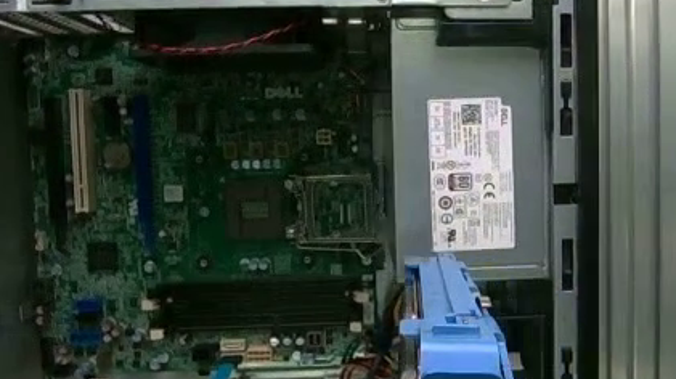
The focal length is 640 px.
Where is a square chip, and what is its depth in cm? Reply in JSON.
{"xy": [252, 203], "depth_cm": 45.5}
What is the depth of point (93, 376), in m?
0.459
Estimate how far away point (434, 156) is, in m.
0.322
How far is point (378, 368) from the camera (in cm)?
43.8
